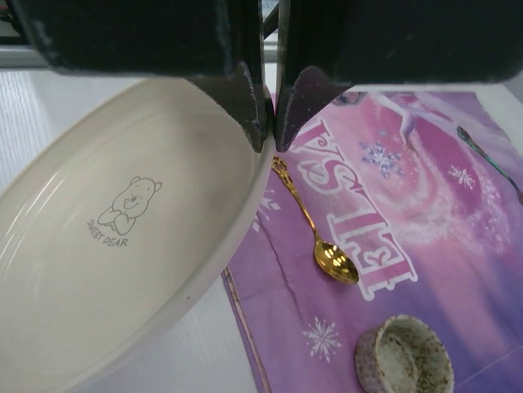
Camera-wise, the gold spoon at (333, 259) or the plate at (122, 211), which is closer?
plate

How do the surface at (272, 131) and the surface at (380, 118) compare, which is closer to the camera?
surface at (272, 131)

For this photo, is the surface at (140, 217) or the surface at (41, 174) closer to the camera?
surface at (140, 217)

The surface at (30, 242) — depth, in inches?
7.1

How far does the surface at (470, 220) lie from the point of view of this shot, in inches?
16.4

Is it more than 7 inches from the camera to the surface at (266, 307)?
yes

